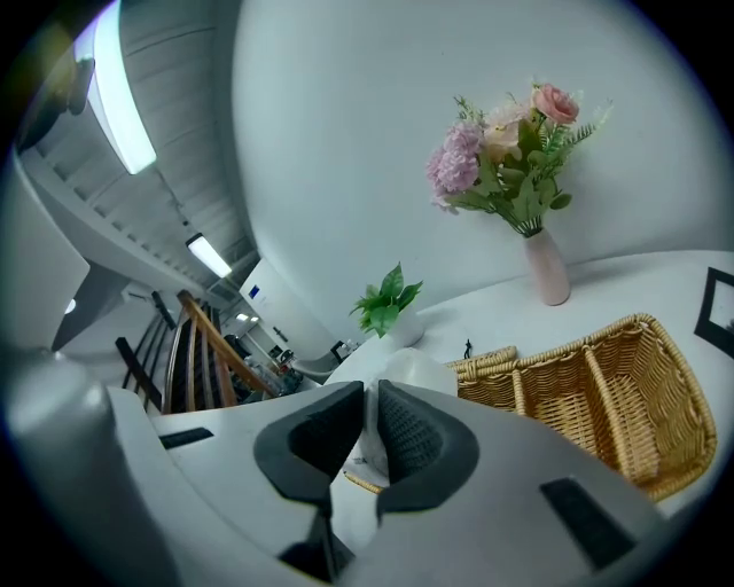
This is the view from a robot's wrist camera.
Prompt: How much extra distance from the camera does the surface at (407,210) have compared with the surface at (505,282), in centimeters?
Response: 6.0

Prompt: Roughly how far is the surface at (320,263) from the surface at (279,282) in the actual scene, in centimeters?
Response: 192.9

Prompt: So how far away from us is the surface at (320,263) in this picture, in centimeters?
Response: 103.0

Prompt: how much further is the surface at (274,281) than the surface at (369,181) from the cam
Measure in centimeters.
Response: 216.0

Prompt: Quick one: depth of the surface at (290,294), in centimeters?
Response: 262.4

Prompt: Not the pixel distance, the real one: how far is the surface at (290,294) from the surface at (407,210), in centimeters?
Response: 260.6

